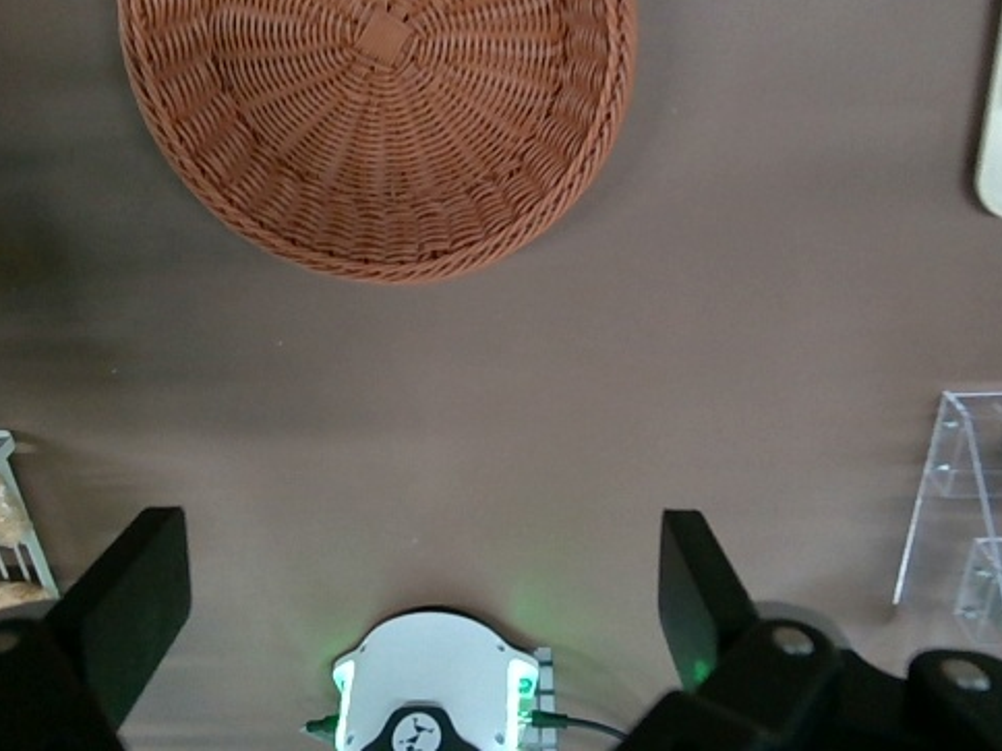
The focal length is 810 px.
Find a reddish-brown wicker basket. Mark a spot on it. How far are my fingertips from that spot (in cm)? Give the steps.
Where the fingertips would meet: pixel (430, 522), depth ≈ 16.3 cm
Reddish-brown wicker basket: pixel (381, 11), depth ≈ 48.4 cm
Ahead = object depth - fingertip depth = 48.4 - 16.3 = 32.1 cm
Right of the fingertips ≈ -5.3 cm
Down from the fingertips ≈ -20.6 cm
Straight-line distance = sqrt(ahead^2 + right^2 + down^2) = sqrt(32.1^2 + (-5.3)^2 + (-20.6)^2) = 38.5 cm
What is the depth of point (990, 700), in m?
0.091
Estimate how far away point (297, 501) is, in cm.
66.2
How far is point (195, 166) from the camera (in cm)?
48.6
